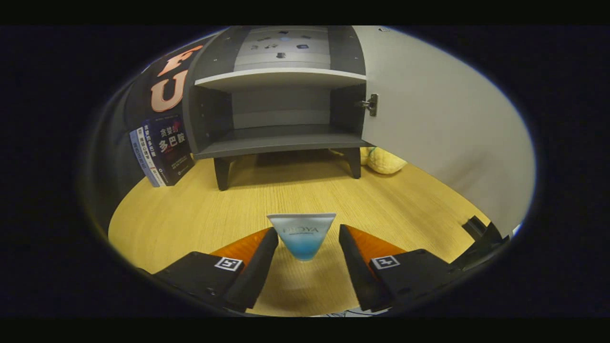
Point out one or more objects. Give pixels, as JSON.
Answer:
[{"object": "tube", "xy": [302, 234]}, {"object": "yellow toy", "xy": [385, 161]}, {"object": "cabinet", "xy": [281, 109]}]

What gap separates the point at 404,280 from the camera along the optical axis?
4.8 centimetres

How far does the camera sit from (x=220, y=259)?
71 mm

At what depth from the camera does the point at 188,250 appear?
0.182m

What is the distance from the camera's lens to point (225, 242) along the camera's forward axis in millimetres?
216

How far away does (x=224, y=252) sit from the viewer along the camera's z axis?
8.9 cm

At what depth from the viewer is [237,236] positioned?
8.98 inches

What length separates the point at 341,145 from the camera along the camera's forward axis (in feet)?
1.140
